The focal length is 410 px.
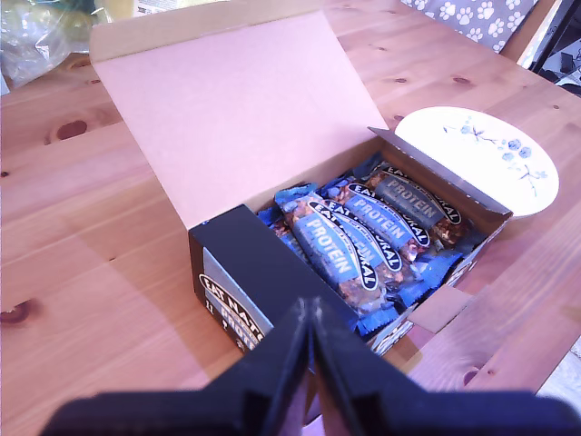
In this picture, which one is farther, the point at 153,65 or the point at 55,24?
the point at 55,24

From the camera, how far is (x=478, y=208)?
1.220ft

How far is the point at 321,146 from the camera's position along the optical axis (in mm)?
372

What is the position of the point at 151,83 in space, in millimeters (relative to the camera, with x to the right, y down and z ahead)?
(-111, -107, 315)

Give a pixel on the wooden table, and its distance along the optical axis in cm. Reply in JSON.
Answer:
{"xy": [83, 273], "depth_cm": 36.9}

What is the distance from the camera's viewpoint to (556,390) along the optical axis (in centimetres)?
34.7

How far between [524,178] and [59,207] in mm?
529

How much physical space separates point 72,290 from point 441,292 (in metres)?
0.31

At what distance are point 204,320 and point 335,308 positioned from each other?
135 millimetres

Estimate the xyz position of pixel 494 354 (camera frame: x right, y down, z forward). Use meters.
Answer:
(0.174, 0.116, 0.364)

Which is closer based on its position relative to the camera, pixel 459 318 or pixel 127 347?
pixel 127 347

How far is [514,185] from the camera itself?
0.51 m

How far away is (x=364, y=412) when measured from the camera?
0.220ft

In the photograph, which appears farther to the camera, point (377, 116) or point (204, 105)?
point (377, 116)

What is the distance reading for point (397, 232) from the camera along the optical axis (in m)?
0.37

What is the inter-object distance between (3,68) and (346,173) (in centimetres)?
46.0

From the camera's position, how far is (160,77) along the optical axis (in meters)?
0.32

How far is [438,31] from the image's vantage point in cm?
81.7
